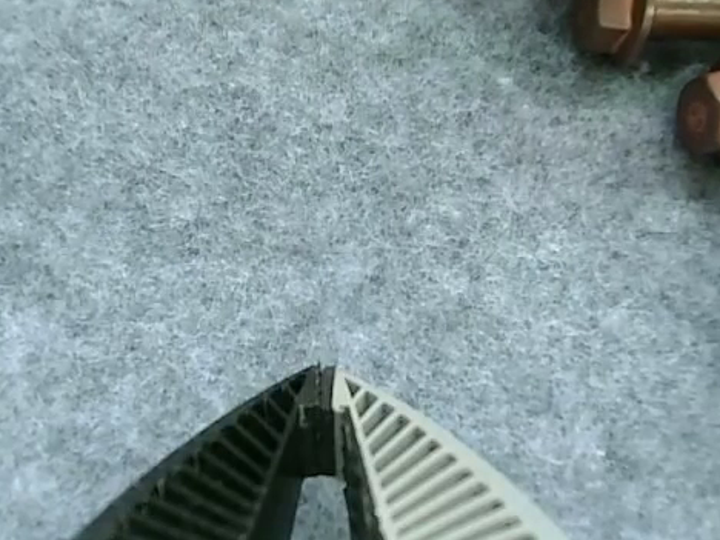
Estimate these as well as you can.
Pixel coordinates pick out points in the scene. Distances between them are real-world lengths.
Point (626, 414) and point (263, 2): distance? Answer: 4.4 in.
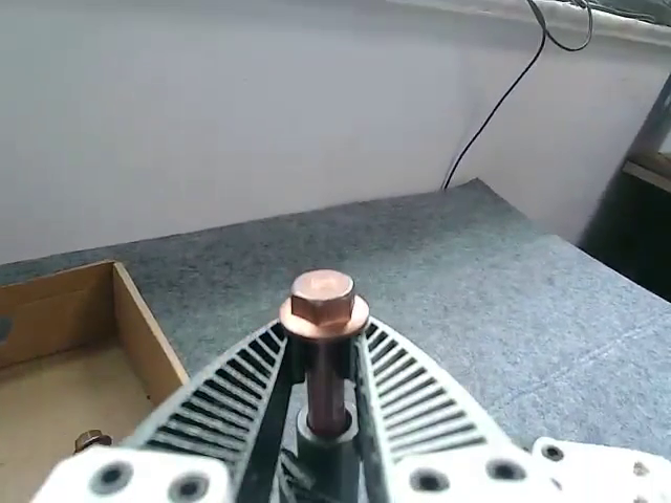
Point (375, 171) and point (200, 325): distance? Answer: 11.6 in.
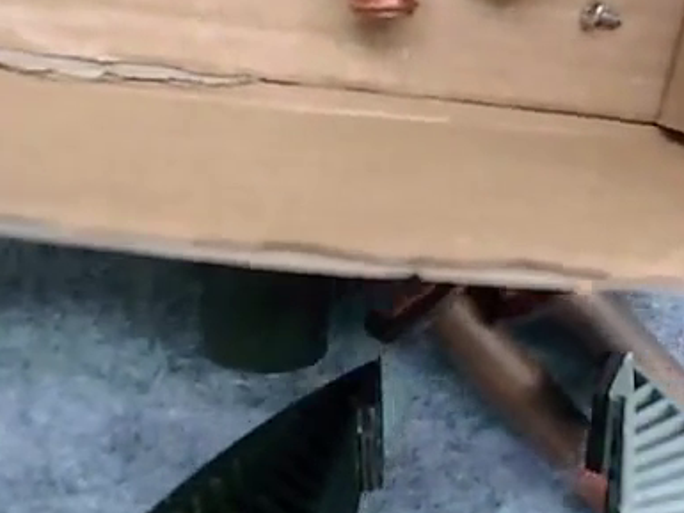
Point (20, 290) and point (345, 173): distance? Answer: 2.2 in.
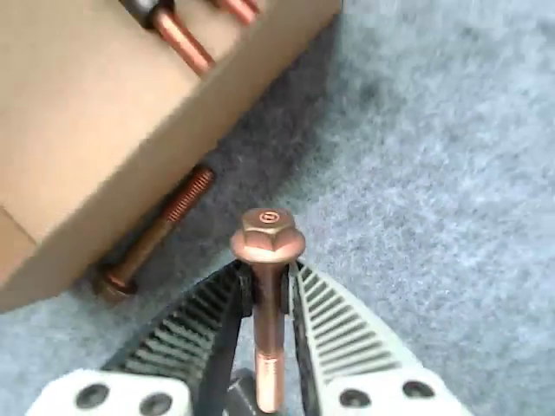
Point (27, 105) and point (59, 204): distance? Answer: 1.7 in.
